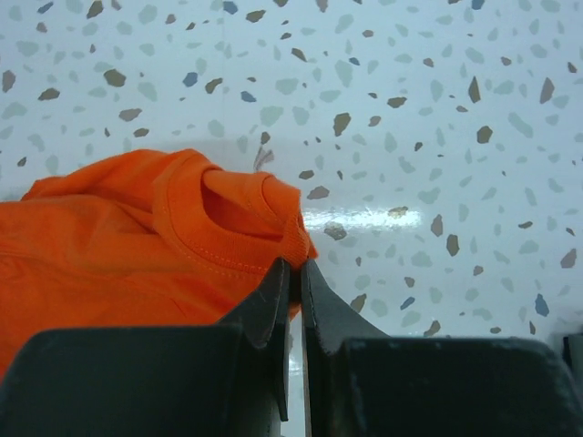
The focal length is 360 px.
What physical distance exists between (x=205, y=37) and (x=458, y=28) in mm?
249

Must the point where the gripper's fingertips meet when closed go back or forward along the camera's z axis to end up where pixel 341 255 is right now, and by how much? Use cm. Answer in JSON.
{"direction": "forward", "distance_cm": 18.3}

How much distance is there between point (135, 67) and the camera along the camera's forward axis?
0.34 metres

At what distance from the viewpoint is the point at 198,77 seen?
1.106 feet

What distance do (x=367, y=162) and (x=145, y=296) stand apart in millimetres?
224

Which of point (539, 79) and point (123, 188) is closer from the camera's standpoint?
point (123, 188)

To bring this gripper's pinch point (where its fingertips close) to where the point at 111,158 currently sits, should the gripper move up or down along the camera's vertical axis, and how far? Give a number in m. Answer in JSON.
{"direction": "up", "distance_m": 0.071}

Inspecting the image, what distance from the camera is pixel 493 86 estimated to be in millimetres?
351

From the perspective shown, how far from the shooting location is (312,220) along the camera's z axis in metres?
0.33

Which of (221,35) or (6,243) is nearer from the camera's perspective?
(6,243)

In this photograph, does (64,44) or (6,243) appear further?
(64,44)

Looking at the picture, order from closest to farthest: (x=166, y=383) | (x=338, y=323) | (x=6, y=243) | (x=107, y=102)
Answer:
(x=166, y=383) → (x=338, y=323) → (x=6, y=243) → (x=107, y=102)

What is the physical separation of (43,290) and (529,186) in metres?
0.44

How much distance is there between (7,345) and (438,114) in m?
0.42

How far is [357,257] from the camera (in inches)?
13.11

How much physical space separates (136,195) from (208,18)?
0.19 metres

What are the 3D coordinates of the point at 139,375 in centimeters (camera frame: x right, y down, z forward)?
(-1.4, 1.3, 3.1)

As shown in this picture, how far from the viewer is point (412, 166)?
13.44 inches

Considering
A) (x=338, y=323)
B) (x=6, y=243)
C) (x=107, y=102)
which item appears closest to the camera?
(x=338, y=323)

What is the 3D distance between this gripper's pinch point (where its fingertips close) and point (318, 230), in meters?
0.18

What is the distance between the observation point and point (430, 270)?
33.6 centimetres

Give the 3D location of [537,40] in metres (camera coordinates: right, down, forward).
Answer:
(0.240, -0.185, 0.356)

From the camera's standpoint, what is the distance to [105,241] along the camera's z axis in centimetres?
25.1

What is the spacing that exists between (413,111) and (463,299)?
185mm

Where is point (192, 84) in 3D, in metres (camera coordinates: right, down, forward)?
(-0.100, -0.132, 0.336)

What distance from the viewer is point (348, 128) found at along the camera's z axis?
34.1 cm

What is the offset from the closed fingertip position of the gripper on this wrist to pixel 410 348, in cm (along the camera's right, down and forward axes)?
(1.2, -0.7, -11.7)
